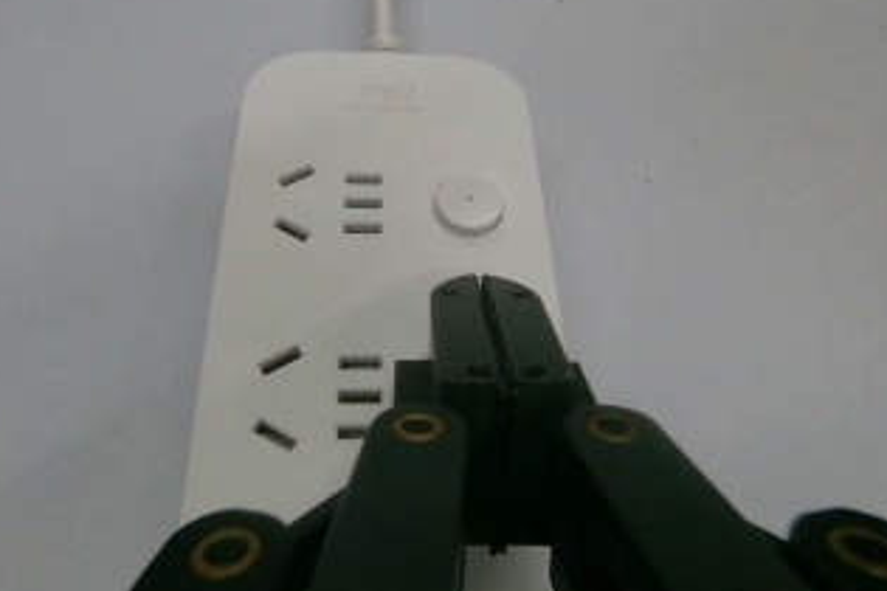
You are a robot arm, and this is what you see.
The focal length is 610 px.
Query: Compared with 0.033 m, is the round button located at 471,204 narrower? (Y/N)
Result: Y.
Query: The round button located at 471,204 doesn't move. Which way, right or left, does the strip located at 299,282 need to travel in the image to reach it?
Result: Right.
